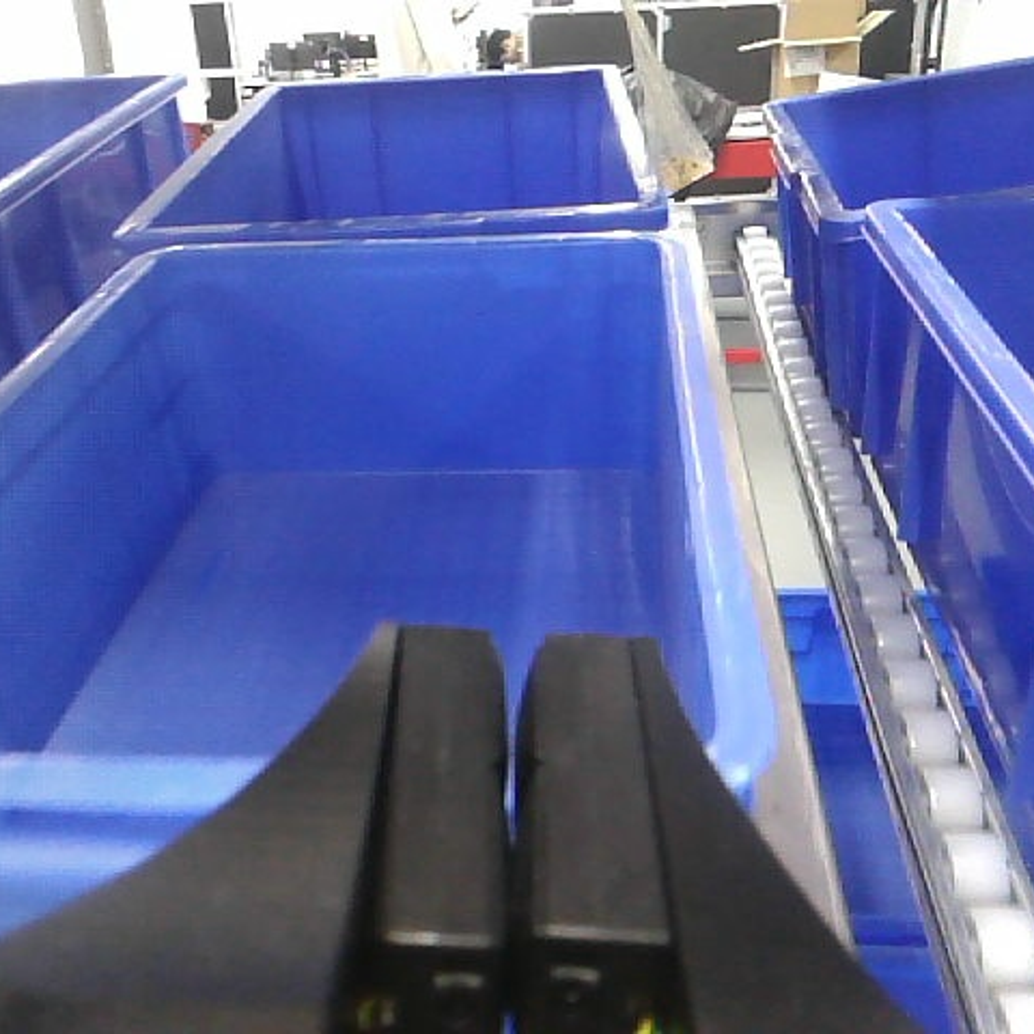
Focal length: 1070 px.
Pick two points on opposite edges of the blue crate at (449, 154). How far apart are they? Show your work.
Actual span ≈ 35.5 cm
Endpoints: (183, 167), (643, 146)
Span in pixels = √((643 - 183)² + (167 - 146)²) = 460 px
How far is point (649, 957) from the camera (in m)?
0.076
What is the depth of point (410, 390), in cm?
68.2
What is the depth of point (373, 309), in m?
0.657
